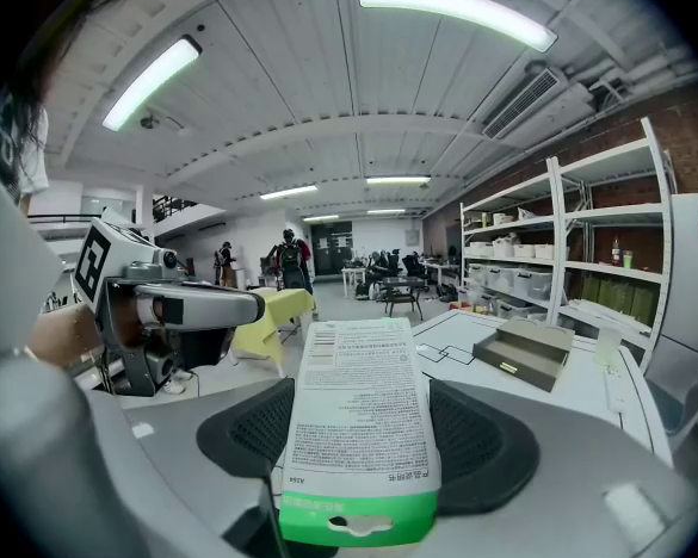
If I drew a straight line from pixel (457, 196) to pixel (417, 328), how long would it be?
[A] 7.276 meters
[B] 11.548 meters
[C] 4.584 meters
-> C
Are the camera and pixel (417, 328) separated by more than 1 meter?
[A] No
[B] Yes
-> A
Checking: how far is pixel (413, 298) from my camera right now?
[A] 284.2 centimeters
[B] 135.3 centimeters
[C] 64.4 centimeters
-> A
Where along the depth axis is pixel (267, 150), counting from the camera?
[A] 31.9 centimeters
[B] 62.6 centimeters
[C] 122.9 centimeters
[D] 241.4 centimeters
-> D
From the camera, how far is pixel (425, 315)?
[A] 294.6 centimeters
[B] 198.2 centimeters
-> A
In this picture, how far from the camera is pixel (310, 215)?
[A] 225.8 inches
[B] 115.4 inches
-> A
